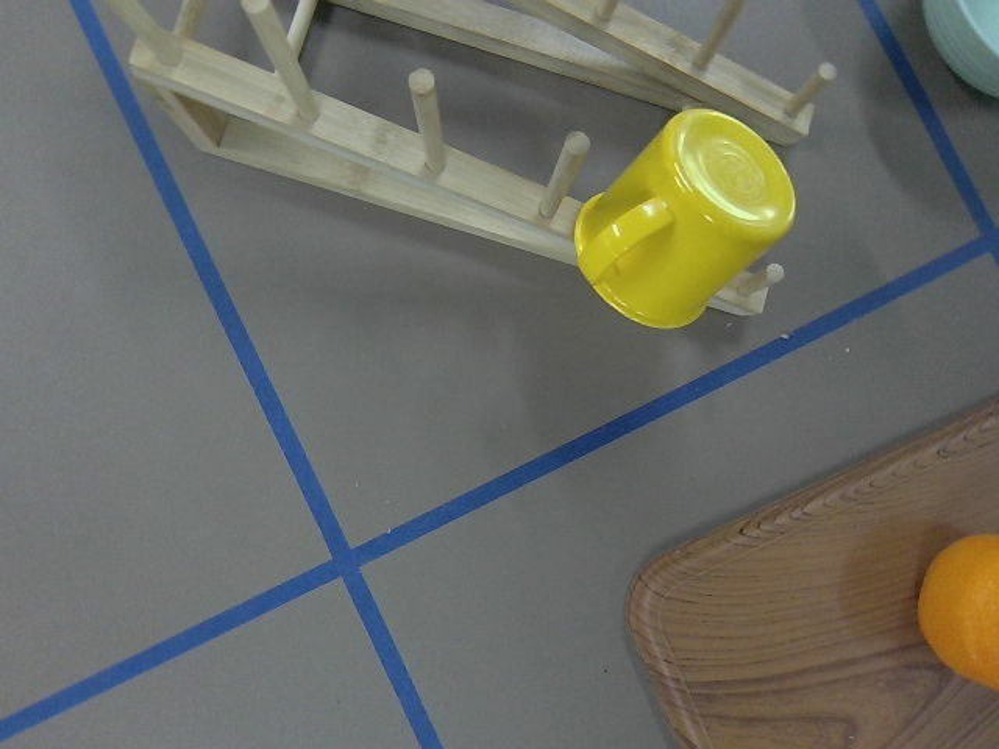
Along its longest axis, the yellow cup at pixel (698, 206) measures 94 mm.
